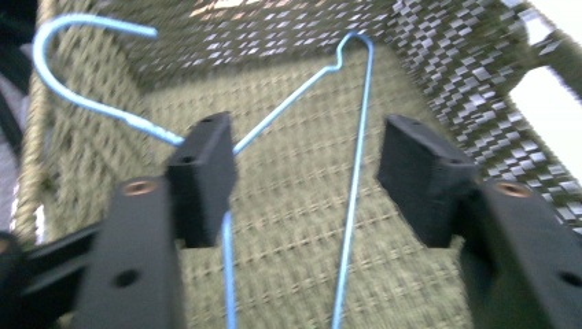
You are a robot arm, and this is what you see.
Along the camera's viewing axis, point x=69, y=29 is 16 cm out.
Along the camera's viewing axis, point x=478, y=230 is 7 cm out.
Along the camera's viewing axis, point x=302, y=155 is 24 cm out.
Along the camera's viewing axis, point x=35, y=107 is 12 cm out.
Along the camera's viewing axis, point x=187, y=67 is 27 cm out.
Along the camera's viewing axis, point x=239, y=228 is 21 cm out.
